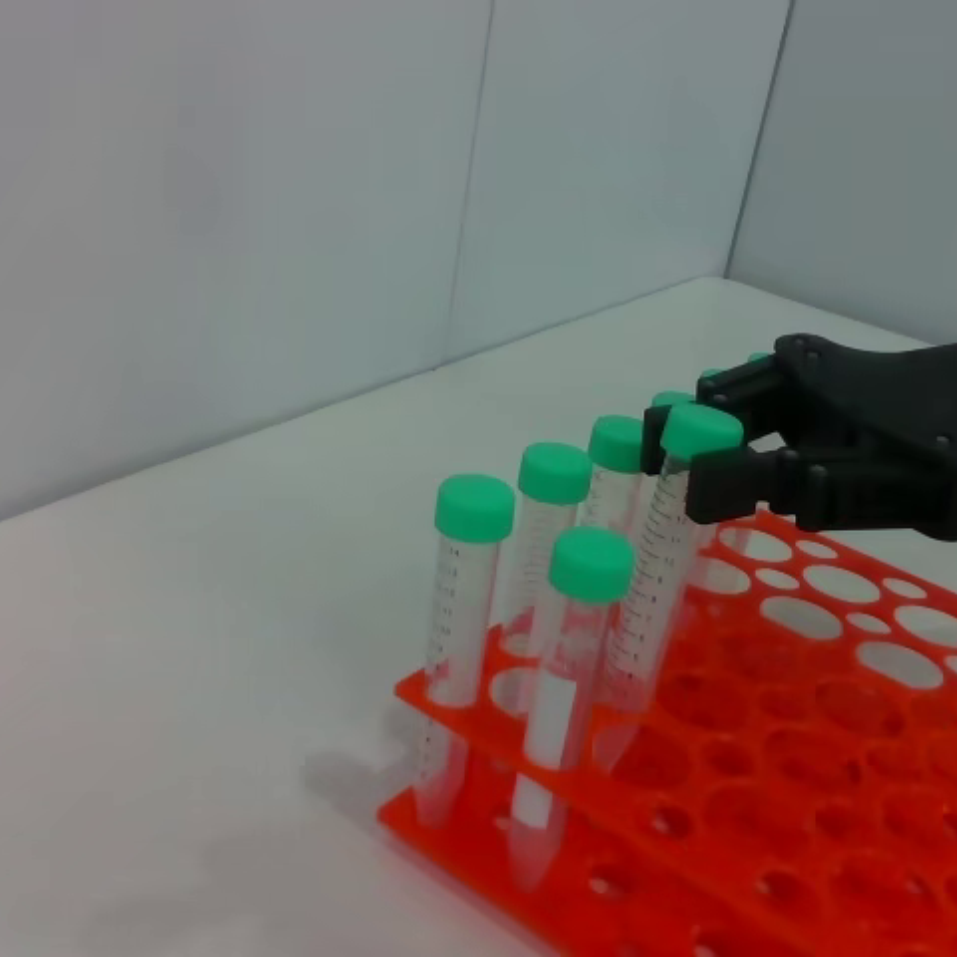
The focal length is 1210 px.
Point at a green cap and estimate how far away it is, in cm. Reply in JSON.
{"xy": [473, 503], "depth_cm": 30.5}
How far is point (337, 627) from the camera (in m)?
0.45
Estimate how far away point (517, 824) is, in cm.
32.9
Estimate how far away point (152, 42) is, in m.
0.47
